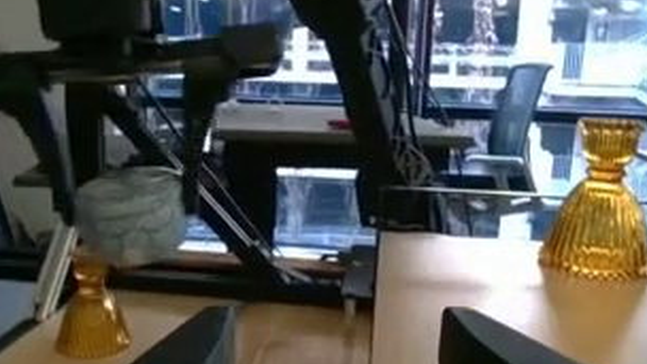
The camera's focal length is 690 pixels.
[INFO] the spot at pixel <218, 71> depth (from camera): 37 cm
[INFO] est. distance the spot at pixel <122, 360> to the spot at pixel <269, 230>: 60 cm
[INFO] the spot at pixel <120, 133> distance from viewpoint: 79 cm
